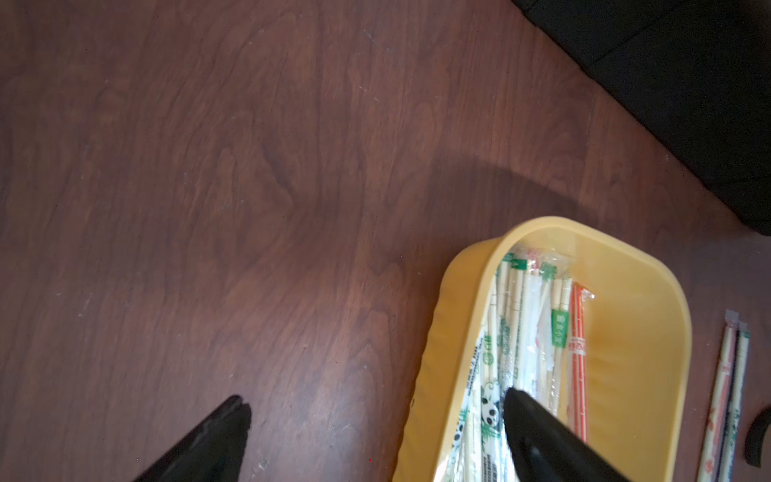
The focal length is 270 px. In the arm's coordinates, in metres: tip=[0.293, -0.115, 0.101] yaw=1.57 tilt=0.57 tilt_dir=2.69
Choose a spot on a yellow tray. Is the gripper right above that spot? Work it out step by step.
Yellow tray: pixel (638, 318)
Where the gripper would land: (346, 330)
Offset right in the picture ≈ 0.206 m
Offset up in the picture ≈ 0.002 m
Picture right, in the arm's axes = (cos(yaw), sin(yaw)) = (cos(1.57), sin(1.57)) = (0.001, 1.000)
Picture up, in the arm's axes = (-sin(yaw), cos(yaw)) = (-1.000, 0.001)
Move = offset right × picture right + offset up × picture up = 0.206 × (0.001, 1.000) + 0.002 × (-1.000, 0.001) = (-0.002, 0.206) m
Goal = tip + move = (0.293, -0.115) + (-0.002, 0.206) = (0.291, 0.091) m
Length of the move = √((-0.002)² + 0.206²) = 0.206 m
Lined up (within 0.02 m)? 0.206 ≥ 0.02, so no
